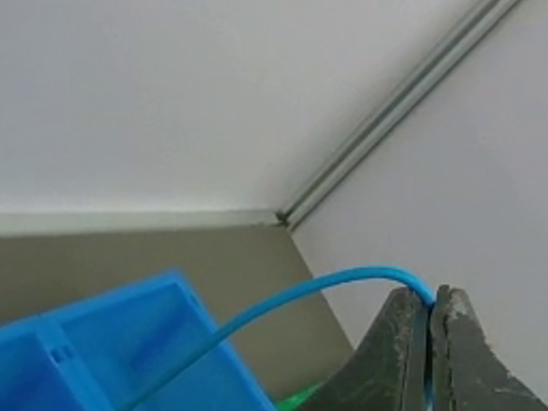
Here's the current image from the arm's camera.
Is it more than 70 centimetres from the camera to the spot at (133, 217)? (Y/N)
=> Y
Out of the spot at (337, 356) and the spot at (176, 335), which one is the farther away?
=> the spot at (337, 356)
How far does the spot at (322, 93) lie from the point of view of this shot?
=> 98.3 centimetres
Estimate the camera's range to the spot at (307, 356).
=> 101.5 centimetres
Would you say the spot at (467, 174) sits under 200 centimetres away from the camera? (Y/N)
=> Y
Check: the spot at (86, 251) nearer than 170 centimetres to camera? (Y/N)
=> Y
